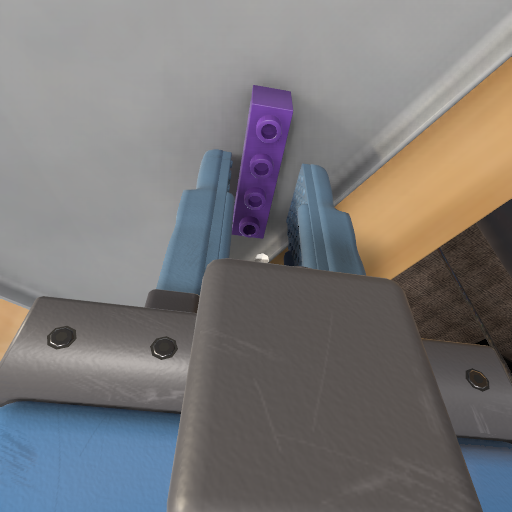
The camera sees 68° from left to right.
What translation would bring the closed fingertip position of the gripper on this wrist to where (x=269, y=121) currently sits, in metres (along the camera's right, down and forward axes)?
(0.003, -0.021, -0.017)

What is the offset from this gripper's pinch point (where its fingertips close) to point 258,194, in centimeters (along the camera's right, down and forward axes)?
(-0.1, 0.2, 0.4)

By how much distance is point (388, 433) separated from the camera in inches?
1.62

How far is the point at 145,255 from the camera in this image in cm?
21.8

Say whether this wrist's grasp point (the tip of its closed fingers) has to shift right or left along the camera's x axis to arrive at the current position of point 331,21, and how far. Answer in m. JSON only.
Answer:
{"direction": "right", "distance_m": 0.025}

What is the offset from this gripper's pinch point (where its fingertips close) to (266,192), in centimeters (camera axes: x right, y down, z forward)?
(0.2, 0.1, 0.9)

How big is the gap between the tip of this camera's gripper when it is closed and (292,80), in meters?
0.044

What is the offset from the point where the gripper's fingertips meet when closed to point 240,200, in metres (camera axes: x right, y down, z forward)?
(-0.009, 0.004, 0.012)

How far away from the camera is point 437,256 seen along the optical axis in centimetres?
139.3

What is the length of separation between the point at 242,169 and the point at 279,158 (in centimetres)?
1.6

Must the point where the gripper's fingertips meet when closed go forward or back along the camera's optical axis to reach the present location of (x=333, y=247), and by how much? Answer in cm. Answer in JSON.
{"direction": "back", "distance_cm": 4.4}

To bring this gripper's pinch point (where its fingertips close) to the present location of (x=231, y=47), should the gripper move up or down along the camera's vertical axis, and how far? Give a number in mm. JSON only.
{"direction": "up", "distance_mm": 50}

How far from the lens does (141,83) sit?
15.2 centimetres

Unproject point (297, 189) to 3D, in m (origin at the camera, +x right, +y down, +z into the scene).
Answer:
(0.016, -0.026, 0.146)

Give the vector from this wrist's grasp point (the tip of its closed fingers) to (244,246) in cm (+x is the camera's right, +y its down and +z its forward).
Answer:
(-0.9, 2.3, 5.6)

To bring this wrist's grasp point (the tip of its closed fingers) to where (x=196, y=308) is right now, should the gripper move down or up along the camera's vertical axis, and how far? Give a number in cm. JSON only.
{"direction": "down", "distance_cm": 4.0}

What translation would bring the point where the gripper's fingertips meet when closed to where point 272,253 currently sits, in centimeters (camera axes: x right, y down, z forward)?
(0.7, 2.7, 4.5)

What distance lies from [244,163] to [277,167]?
0.014 metres

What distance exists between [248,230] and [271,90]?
6.1cm

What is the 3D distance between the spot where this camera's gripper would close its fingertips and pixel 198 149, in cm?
3.8
